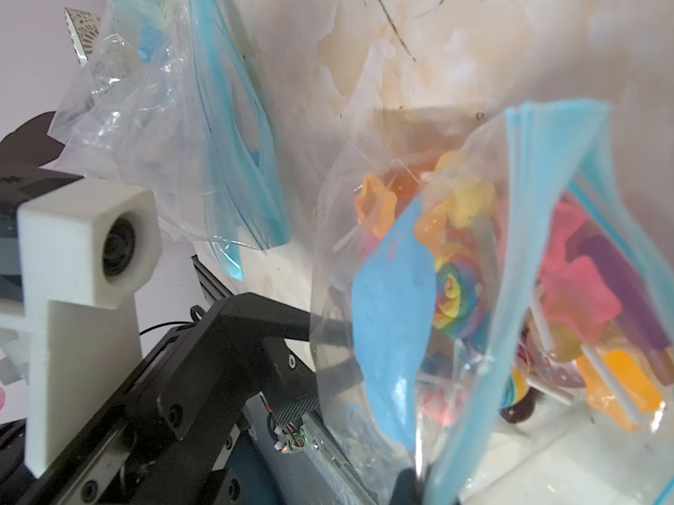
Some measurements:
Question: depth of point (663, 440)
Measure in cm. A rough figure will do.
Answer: About 10 cm.

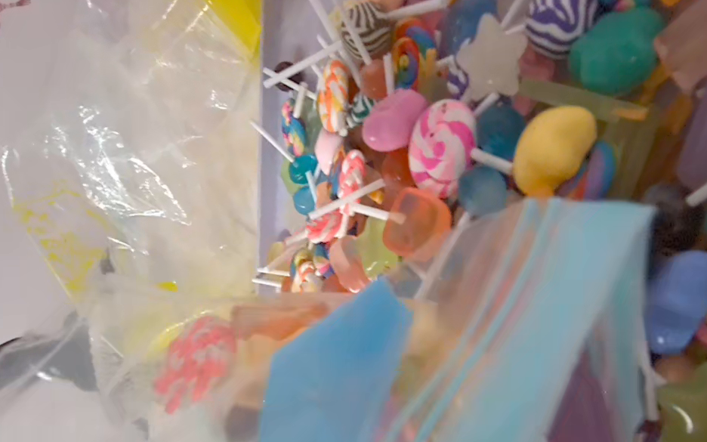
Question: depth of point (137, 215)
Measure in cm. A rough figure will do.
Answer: About 36 cm.

